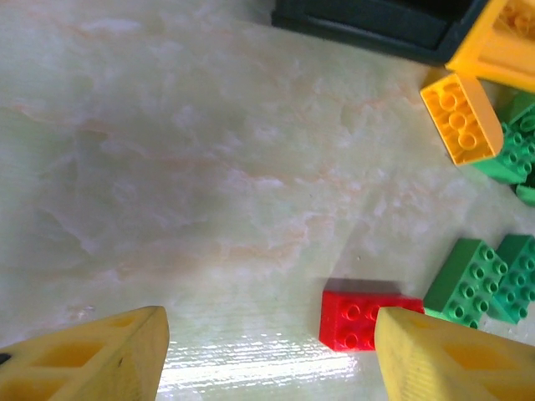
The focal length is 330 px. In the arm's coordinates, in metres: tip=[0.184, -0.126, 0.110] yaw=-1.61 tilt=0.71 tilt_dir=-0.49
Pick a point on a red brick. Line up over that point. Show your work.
Red brick: at (355, 322)
Where the gripper would land: (210, 271)
Error right in the image ≈ 0.082 m
Error up in the image ≈ -0.029 m
Image right, in the arm's axes = (cos(yaw), sin(yaw)) = (cos(-1.61), sin(-1.61)) = (-0.039, -0.999)
Image up, in the arm's axes = (-sin(yaw), cos(yaw)) = (0.999, -0.039)
Move = error right * image right + error up * image up = 0.082 * (-0.039, -0.999) + (-0.029) * (0.999, -0.039) = (-0.032, -0.081) m
New position = tip + move = (0.184, -0.126) + (-0.032, -0.081) = (0.152, -0.207) m
Distance to move = sqrt((-0.032)^2 + (-0.081)^2) = 0.087 m
Already lined up (within 0.02 m)? 0.087 >= 0.02, so no
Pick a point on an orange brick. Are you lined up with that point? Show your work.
Orange brick: at (460, 118)
Where the gripper would land: (210, 271)
Error right in the image ≈ 0.172 m
Error up in the image ≈ 0.108 m
Image right, in the arm's axes = (cos(yaw), sin(yaw)) = (cos(-1.61), sin(-1.61)) = (-0.039, -0.999)
Image up, in the arm's axes = (-sin(yaw), cos(yaw)) = (0.999, -0.039)
Move = error right * image right + error up * image up = 0.172 * (-0.039, -0.999) + 0.108 * (0.999, -0.039) = (0.101, -0.176) m
New position = tip + move = (0.184, -0.126) + (0.101, -0.176) = (0.285, -0.302) m
Distance to move = sqrt(0.101^2 + (-0.176)^2) = 0.203 m
Lined up (within 0.02 m)? 0.203 >= 0.02, so no
